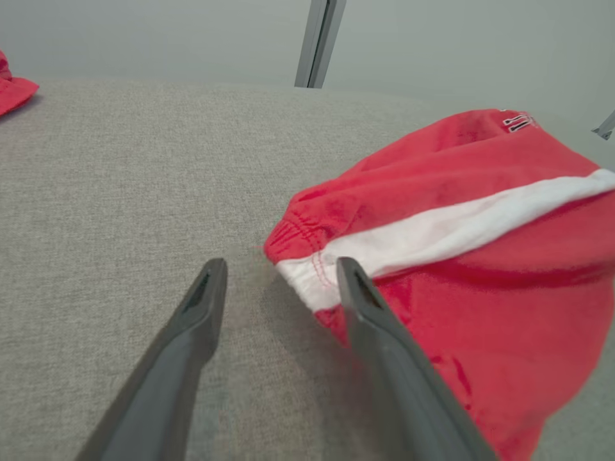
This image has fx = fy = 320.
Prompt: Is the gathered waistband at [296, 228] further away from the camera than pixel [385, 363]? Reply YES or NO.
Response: YES.

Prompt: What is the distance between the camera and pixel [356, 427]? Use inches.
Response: 5.0 in.

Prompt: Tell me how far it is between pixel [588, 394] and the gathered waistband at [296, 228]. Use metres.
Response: 0.176 m.

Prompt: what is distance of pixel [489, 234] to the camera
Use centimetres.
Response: 14.3 cm.

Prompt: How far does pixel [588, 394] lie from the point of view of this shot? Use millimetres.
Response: 165 mm.

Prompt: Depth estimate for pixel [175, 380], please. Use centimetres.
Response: 6.5 cm.

